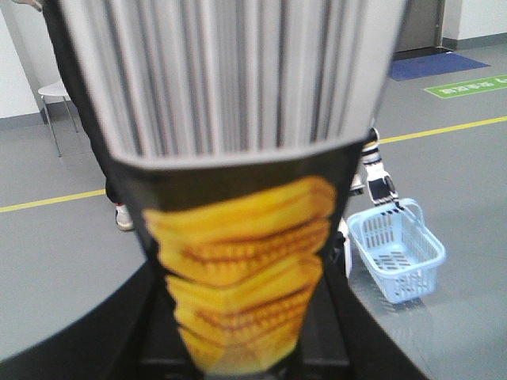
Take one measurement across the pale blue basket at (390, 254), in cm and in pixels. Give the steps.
Actual size ≈ 23.6 cm
Edges: (368, 268), (429, 231)
Size in the image = √((429 - 368)² + (268 - 231)²) = 71 px
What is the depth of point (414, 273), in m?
1.22
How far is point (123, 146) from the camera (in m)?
0.06
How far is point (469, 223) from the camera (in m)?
1.67
